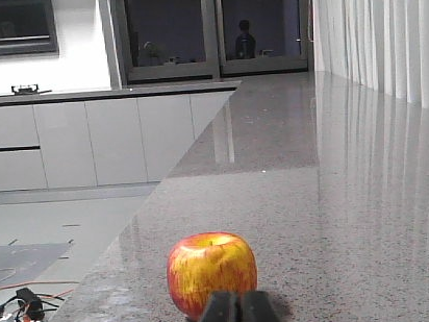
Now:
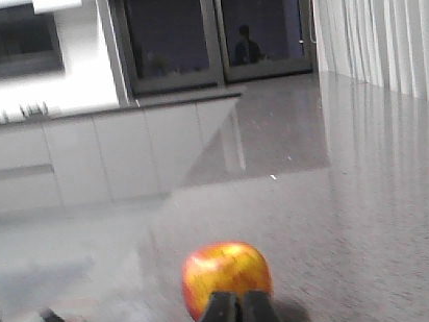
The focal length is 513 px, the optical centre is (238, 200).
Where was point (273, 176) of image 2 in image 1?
[263, 171]
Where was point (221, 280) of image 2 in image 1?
[208, 270]
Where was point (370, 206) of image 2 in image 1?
[357, 207]
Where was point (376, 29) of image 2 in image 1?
[374, 33]
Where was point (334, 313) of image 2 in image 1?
[316, 309]
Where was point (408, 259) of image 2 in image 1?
[392, 262]
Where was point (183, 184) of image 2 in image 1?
[173, 173]
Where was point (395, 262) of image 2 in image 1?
[379, 263]
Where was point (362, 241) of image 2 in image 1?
[348, 240]
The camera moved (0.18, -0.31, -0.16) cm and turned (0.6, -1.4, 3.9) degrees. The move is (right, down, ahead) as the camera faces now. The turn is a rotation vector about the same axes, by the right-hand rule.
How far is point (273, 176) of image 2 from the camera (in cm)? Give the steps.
Match in image 1: (263, 171)
Lens distortion: small
With the camera's turn undone = (263, 171) rotated by (-0.6, 1.4, -3.9) degrees = (274, 174)
Parallax in y = 174 - 176 = -2 px, too small to triangulate
Depth ~ 91.7 cm
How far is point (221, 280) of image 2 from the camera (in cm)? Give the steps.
Match in image 1: (208, 270)
Lens distortion: small
With the camera's turn undone = (208, 270) rotated by (-0.6, 1.4, -3.9) degrees = (226, 277)
Parallax in x = 226 - 221 = 5 px, too small to triangulate
Depth ~ 38.3 cm
